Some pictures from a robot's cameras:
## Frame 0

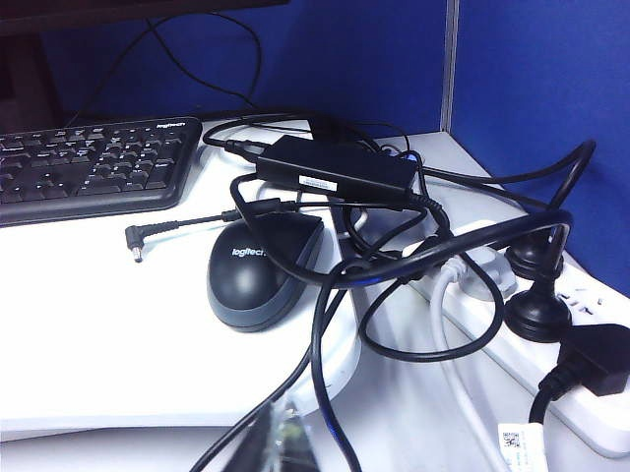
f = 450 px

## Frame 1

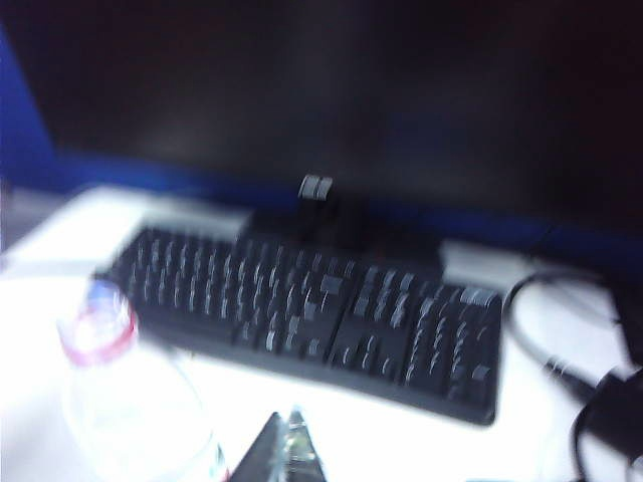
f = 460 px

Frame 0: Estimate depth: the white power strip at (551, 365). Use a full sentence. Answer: Along the camera's viewing axis, the white power strip at (551, 365) is 0.239 m out.
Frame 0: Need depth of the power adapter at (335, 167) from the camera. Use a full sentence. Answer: Seen from the camera, the power adapter at (335, 167) lies at a depth of 0.369 m.
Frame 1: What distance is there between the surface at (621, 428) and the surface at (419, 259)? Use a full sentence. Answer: The surface at (621, 428) and the surface at (419, 259) sit about 0.254 m from each other.
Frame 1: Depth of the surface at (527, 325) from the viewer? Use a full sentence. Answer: Relative to the camera, the surface at (527, 325) sits at a depth of 0.481 m.
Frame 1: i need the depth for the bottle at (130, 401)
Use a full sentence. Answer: The depth of the bottle at (130, 401) is 0.217 m.
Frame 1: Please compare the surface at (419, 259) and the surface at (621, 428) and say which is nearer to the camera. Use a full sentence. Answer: Of the surface at (419, 259) and the surface at (621, 428), the camera is closer to the surface at (621, 428).
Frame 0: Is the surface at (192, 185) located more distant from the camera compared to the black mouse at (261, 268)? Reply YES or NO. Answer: YES
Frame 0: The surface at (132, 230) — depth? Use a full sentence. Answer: The photo places the surface at (132, 230) at a depth of 0.316 m.
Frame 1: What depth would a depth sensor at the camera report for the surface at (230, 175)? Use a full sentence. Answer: The surface at (230, 175) sits 0.466 m from the camera.
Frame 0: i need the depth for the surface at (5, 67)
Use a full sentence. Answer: The camera is separated from the surface at (5, 67) by 0.453 m.
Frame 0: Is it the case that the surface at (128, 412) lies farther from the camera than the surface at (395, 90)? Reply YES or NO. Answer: NO
